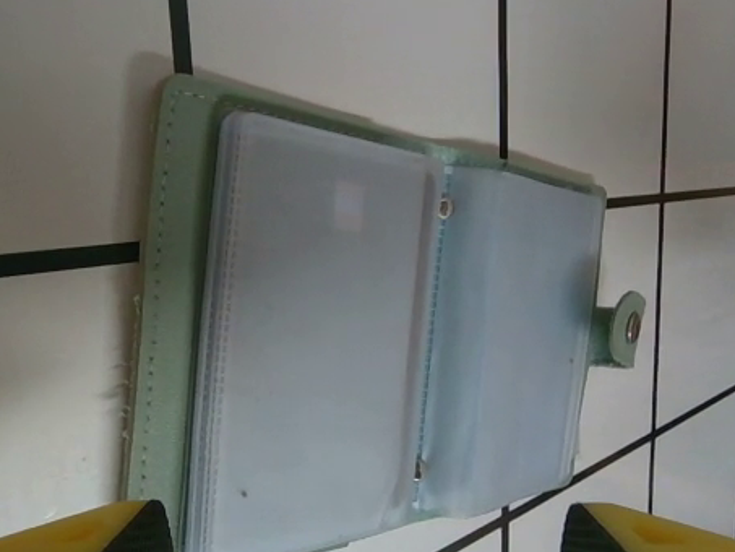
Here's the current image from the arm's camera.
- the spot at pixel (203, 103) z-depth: 12.7 centimeters
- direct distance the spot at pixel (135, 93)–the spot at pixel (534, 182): 11.0 centimeters
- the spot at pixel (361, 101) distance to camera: 15.7 centimeters
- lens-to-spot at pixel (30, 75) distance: 11.0 centimeters
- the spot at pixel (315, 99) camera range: 14.8 centimeters
